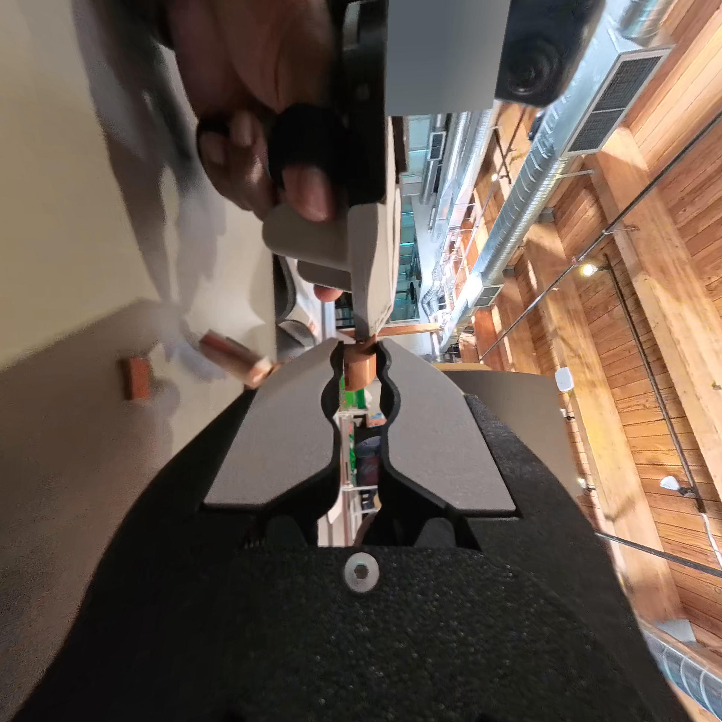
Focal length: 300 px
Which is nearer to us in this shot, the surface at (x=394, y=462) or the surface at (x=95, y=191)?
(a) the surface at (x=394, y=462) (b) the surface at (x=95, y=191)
(a)
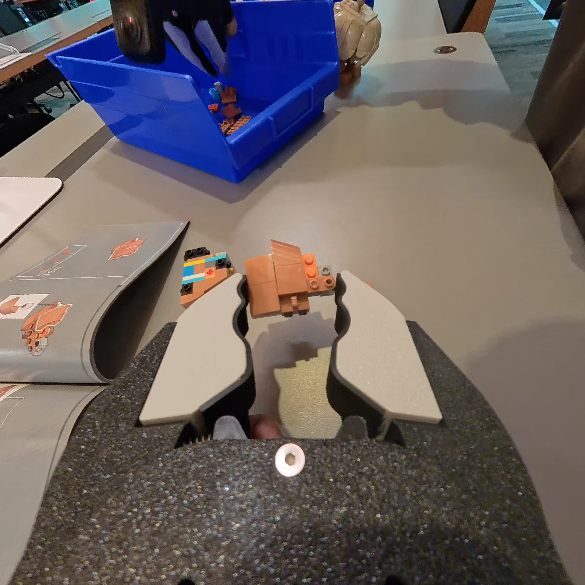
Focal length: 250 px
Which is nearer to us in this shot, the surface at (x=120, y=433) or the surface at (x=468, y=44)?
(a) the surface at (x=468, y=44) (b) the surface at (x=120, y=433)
(b)
